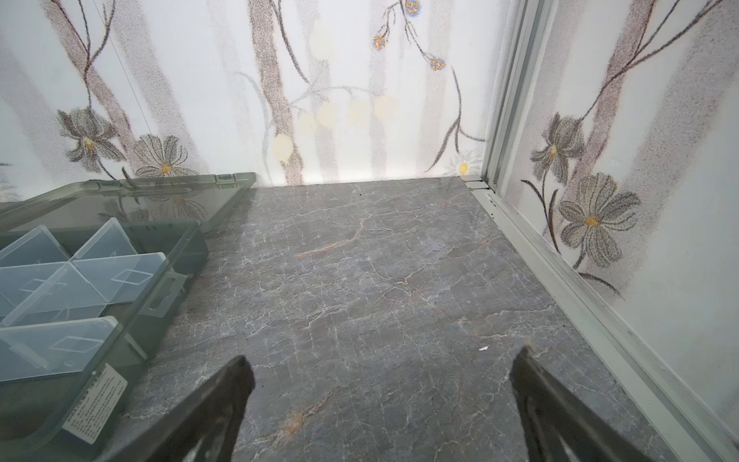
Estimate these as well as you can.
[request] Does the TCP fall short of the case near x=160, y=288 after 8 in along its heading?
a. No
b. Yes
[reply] a
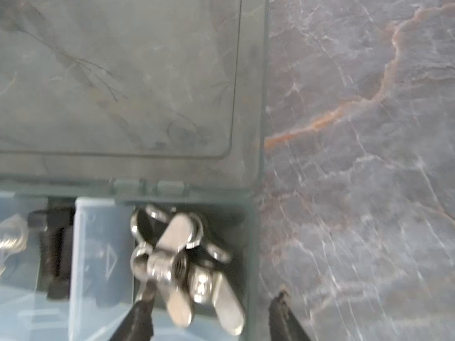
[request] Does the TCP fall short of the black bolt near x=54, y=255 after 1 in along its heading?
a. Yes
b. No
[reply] a
